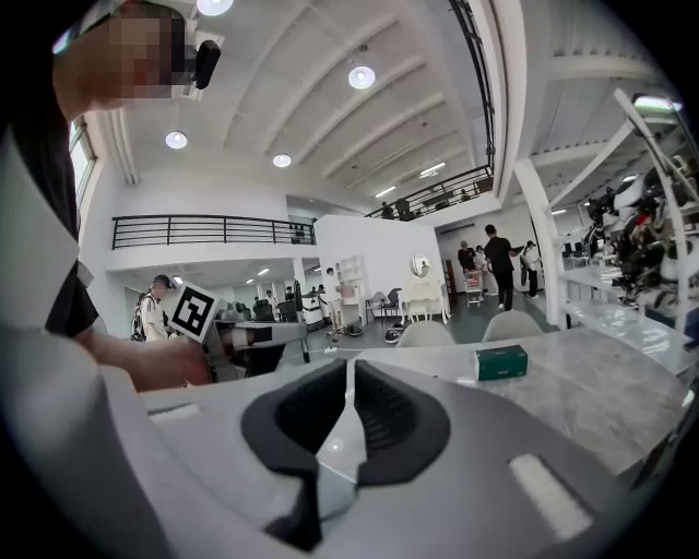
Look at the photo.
How far from the camera would you say the surface at (353, 285) is? 16.4 ft
I want to know how far the surface at (429, 304) is from the surface at (465, 225). 11.7 ft
What depth does the camera see the surface at (203, 215) at? 12.2 ft
Camera-to-surface at (348, 150) range? 19.0 ft
